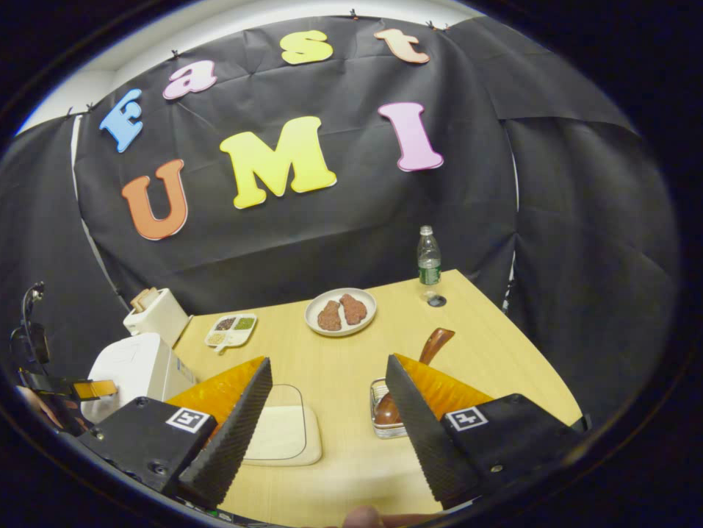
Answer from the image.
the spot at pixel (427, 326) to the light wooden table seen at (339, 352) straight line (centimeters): 22.0
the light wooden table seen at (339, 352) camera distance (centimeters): 50.0
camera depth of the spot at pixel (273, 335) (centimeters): 58.4
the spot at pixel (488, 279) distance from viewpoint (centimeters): 90.5
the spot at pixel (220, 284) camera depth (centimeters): 76.2
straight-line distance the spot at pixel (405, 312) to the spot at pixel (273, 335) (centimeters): 36.0
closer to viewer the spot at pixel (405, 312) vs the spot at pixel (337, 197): spot at pixel (405, 312)
